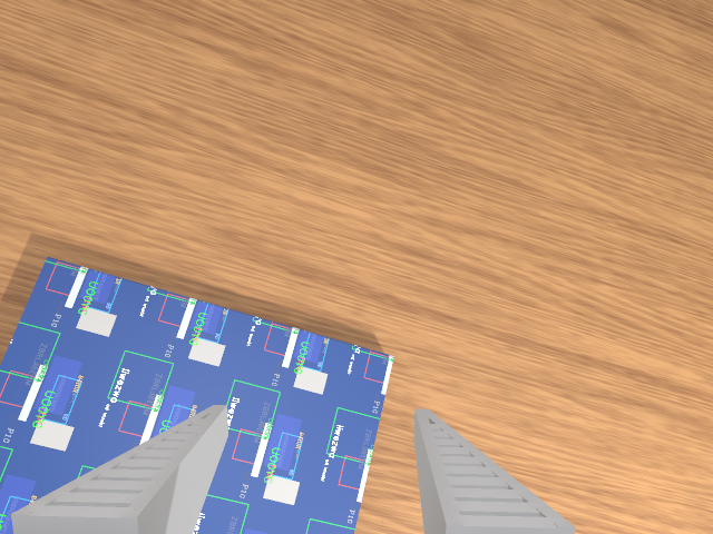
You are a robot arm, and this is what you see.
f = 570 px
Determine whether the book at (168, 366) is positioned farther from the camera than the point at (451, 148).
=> no
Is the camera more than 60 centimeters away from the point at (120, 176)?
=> no
